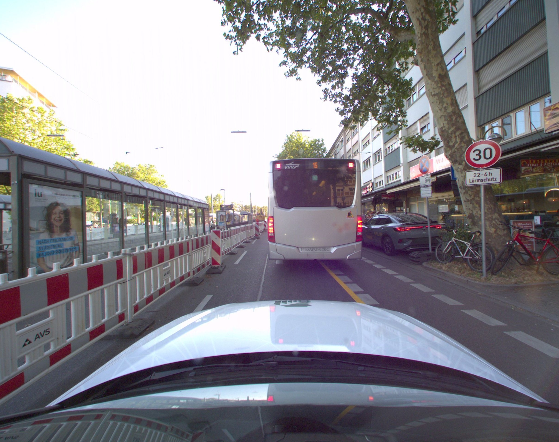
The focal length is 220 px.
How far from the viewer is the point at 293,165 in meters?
5.85

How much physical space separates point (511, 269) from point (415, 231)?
277cm

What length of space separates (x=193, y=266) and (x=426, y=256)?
22.0ft

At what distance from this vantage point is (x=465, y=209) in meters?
5.36

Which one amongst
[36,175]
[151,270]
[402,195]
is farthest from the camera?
[402,195]

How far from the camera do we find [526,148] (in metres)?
6.97

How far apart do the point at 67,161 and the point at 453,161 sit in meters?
9.35

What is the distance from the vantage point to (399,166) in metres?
19.0

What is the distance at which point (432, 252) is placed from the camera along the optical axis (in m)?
6.69

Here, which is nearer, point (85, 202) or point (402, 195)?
point (85, 202)

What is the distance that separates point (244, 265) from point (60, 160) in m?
5.07

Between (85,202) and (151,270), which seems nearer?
(151,270)

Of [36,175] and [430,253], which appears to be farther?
[430,253]

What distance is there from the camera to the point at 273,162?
5860mm

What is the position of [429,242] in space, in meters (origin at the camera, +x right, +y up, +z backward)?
(4.74, -0.66, -6.81)

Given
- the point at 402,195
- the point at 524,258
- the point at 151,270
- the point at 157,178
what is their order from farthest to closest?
the point at 157,178 > the point at 402,195 > the point at 524,258 > the point at 151,270

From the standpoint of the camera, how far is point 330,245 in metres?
5.81

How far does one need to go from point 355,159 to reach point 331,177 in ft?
2.63

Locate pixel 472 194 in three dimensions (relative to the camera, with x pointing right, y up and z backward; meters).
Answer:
(4.50, 0.61, -4.97)

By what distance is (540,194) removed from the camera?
13632 mm

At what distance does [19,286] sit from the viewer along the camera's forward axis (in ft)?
13.9

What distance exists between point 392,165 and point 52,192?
22017 mm

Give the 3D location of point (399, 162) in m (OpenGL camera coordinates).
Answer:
(10.47, 4.99, -18.75)
